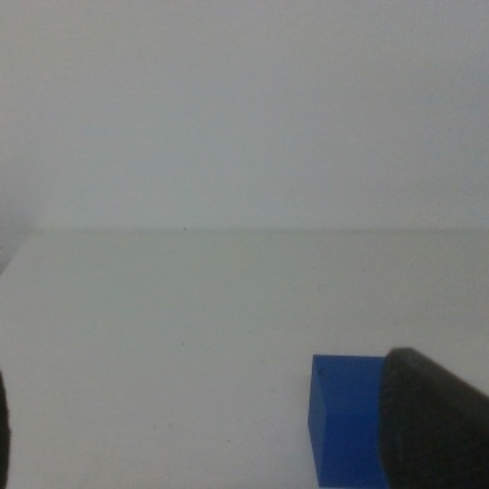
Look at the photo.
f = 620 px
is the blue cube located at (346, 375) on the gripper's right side Yes.
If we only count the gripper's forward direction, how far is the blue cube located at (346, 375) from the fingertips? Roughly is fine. 7 inches.
